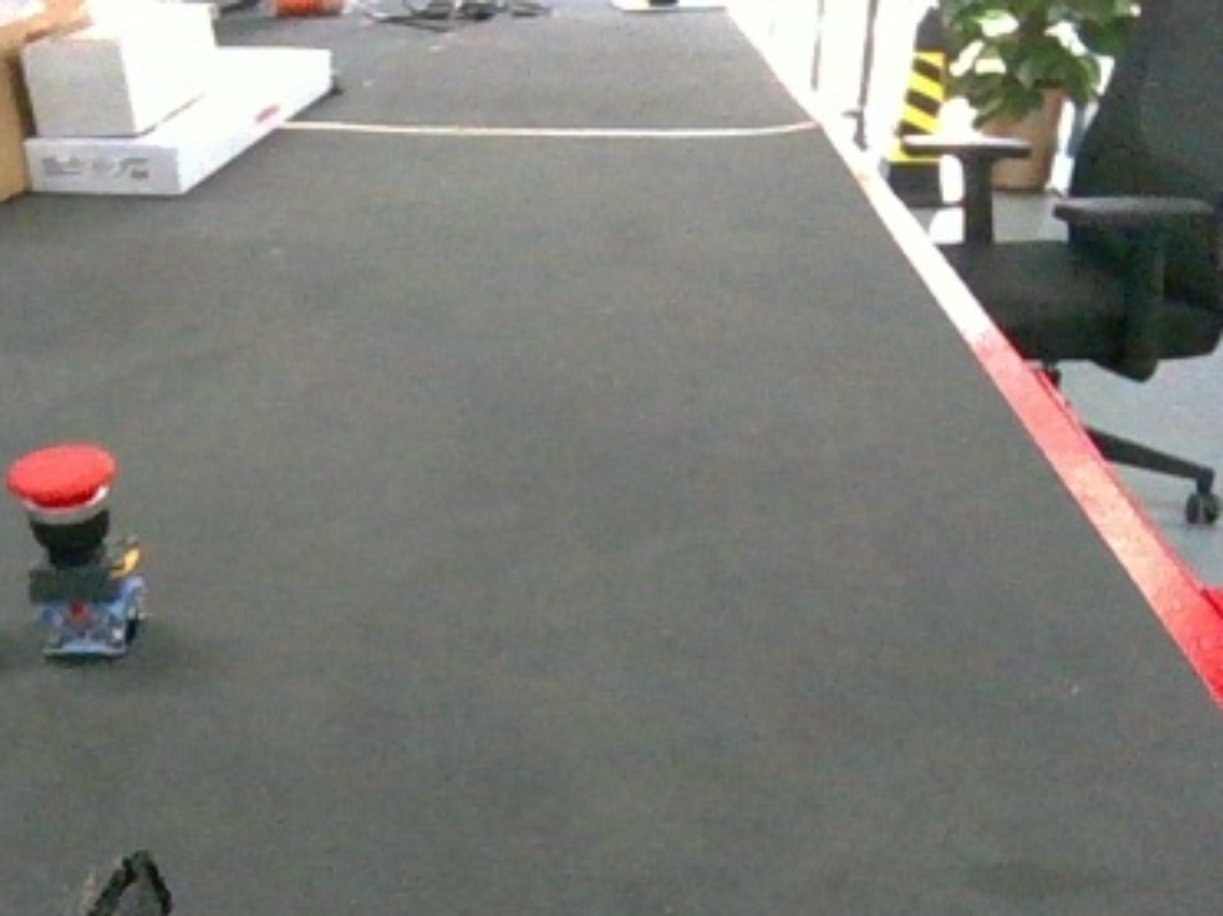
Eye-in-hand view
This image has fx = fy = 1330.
Please check if the cardboard box at (120, 80)'s width goes beyond 0.04 m.
Answer: Yes.
What's the depth to the cardboard box at (120, 80), in m? Just the number.
Answer: 1.109
